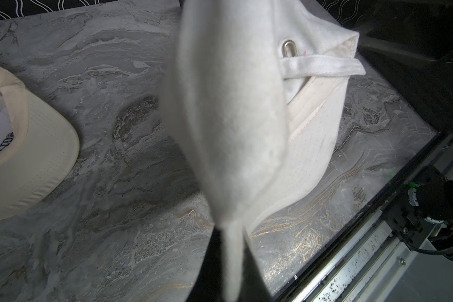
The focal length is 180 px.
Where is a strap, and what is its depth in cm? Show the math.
Location: (321, 66)
Opposite edges: (322, 55), (323, 76)
Size in pixels = √((323 − 322)² + (76 − 55)²) = 21 px
Real size ≈ 1.7 cm
Distance from the camera = focal length × real size ÷ size in pixels = 180 × 1.7 ÷ 21 = 14.6 cm
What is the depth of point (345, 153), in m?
0.394
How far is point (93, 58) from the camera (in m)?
0.385
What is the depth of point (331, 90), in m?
0.161
